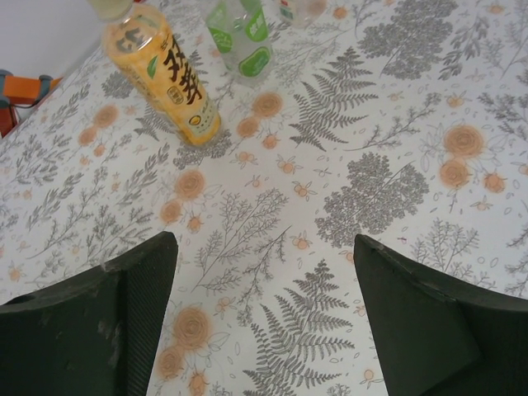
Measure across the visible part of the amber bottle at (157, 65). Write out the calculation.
Real size: about 5.6 cm
Edges: (130, 81), (181, 52)
Size in the image = sqrt((181 - 130)^2 + (81 - 52)^2) = 59 px
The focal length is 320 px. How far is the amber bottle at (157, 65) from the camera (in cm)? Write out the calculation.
Distance = focal length * real size / size in the image = 320 * 5.6 / 59 = 30.4 cm
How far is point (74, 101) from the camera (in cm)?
51.7
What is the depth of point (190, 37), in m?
0.507
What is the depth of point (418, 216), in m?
0.342
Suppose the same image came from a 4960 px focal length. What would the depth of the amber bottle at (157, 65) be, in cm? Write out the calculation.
Distance = focal length * real size / size in the image = 4960 * 5.6 / 59 = 470.8 cm
